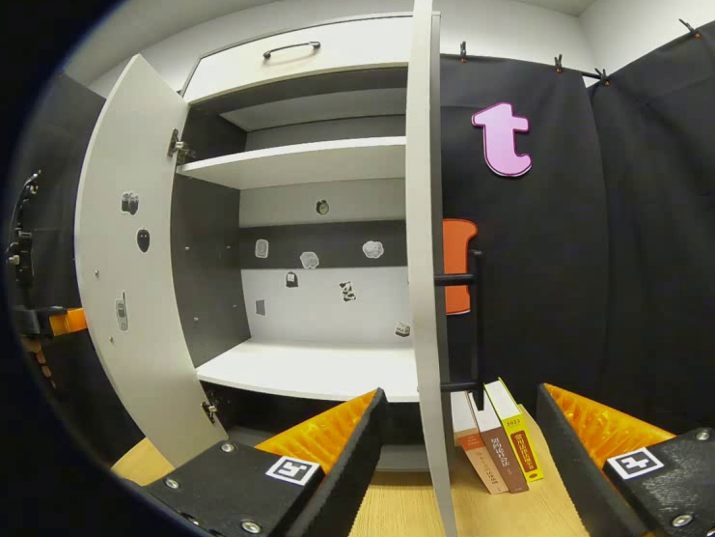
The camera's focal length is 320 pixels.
If I'm looking through this camera, how far away is the shoe cabinet at pixel (301, 176)? I need it in inches.
Answer: About 14.0 inches.
how about pixel (572, 368), is it farther than 10 inches from the camera
(yes/no)
Answer: Yes.
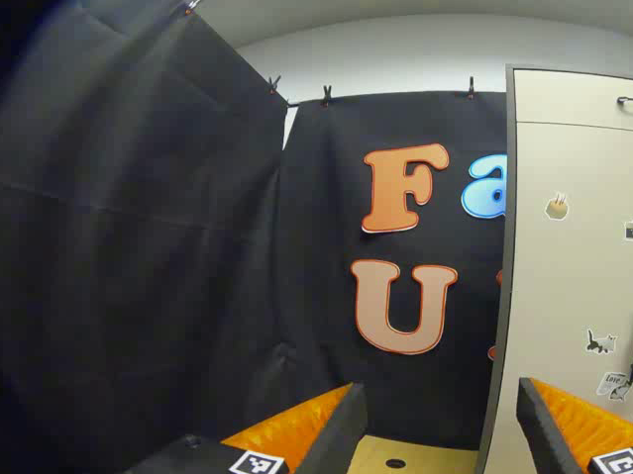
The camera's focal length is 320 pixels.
If I'm looking through this camera, how far away is pixel (362, 361)? I need it in inches.
Answer: About 39.8 inches.
how about pixel (300, 179), is it farther than 20 inches from the camera
(yes/no)
Answer: Yes.
